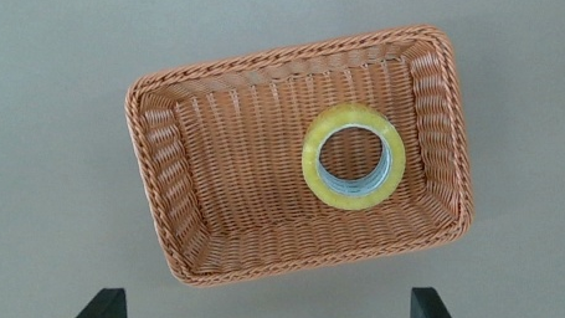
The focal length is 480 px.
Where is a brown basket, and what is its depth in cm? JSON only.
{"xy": [217, 129], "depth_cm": 55.3}
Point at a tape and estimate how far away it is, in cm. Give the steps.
Position in the image: (361, 193)
Edge pixels: (353, 103), (353, 209)
Apparent size = 209 − 103 = 106 px
Real size ≈ 11.3 cm
Depth = focal length × real size ÷ apparent size = 480 × 11.3 ÷ 106 = 51.2 cm
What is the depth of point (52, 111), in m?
0.545
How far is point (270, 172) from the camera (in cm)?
56.4
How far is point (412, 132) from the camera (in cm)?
56.1
